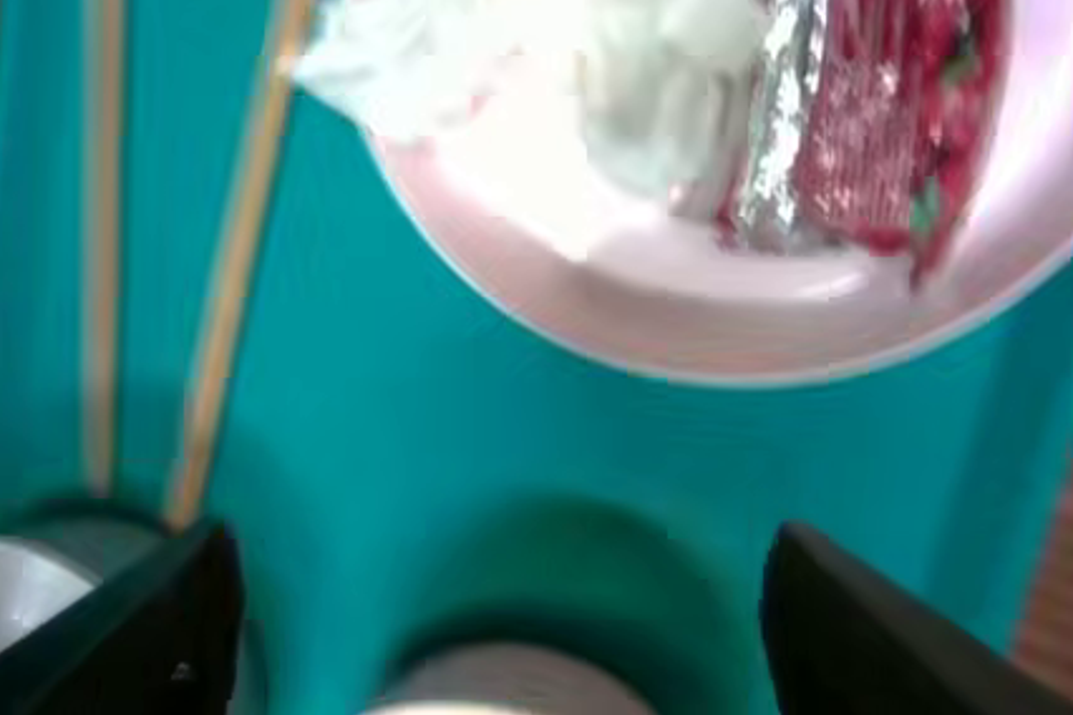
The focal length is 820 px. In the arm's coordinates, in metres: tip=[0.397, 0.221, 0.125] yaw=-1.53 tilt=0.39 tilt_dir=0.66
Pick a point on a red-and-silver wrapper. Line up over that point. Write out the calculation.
Red-and-silver wrapper: at (885, 44)
Spot straight below the gripper: (600, 363)
Gap right in the picture ≈ 0.057 m
Gap up in the picture ≈ 0.071 m
Picture right, in the arm's axes = (cos(yaw), sin(yaw)) = (cos(-1.53), sin(-1.53)) = (0.041, -0.999)
Picture up, in the arm's axes = (-sin(yaw), cos(yaw)) = (0.999, 0.041)
Move = gap right × picture right + gap up × picture up = 0.057 × (0.041, -0.999) + 0.071 × (0.999, 0.041) = (0.073, -0.054) m
Goal = tip + move = (0.397, 0.221) + (0.073, -0.054) = (0.470, 0.167) m
Distance to move = √(0.073² + (-0.054)²) = 0.091 m
Already lined up (within 0.02 m)? 0.091 ≥ 0.02, so no
